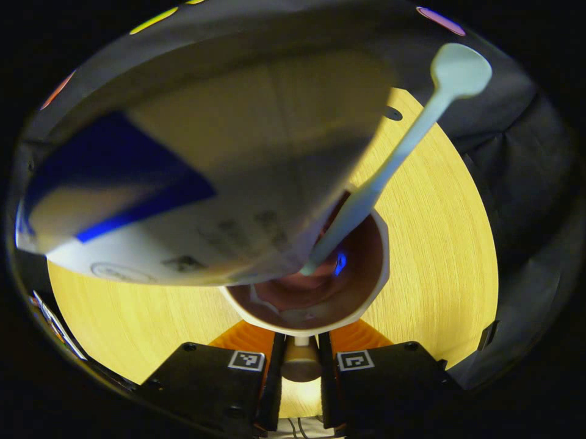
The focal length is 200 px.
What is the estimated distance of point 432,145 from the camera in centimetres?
26.2

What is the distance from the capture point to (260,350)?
68 millimetres

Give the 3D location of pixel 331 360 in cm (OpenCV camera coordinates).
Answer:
(1.5, 6.8, 6.1)

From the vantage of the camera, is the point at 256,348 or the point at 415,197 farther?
the point at 415,197

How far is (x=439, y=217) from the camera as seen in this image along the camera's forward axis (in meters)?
0.203

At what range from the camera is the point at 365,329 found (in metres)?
0.082

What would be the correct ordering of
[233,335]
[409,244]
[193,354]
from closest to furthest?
1. [193,354]
2. [233,335]
3. [409,244]

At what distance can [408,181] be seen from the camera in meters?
0.223

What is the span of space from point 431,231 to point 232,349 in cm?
24.3

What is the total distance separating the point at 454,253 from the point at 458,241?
0.072 feet

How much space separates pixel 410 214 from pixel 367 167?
8.8 centimetres

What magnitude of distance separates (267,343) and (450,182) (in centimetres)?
32.7

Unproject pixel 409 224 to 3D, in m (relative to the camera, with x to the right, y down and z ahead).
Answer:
(0.137, 0.006, 0.201)

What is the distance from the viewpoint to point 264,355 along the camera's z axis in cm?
6.0

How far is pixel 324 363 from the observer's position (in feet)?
0.197

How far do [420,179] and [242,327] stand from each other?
278 mm

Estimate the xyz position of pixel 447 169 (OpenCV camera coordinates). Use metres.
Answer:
(0.250, -0.097, 0.236)

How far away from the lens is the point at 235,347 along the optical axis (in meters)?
0.069

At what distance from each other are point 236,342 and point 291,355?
2.7 cm

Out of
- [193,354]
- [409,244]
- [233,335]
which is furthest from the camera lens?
[409,244]

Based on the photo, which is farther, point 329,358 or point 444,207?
point 444,207

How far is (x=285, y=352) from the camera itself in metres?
0.071

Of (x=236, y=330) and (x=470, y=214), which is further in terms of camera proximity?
(x=470, y=214)
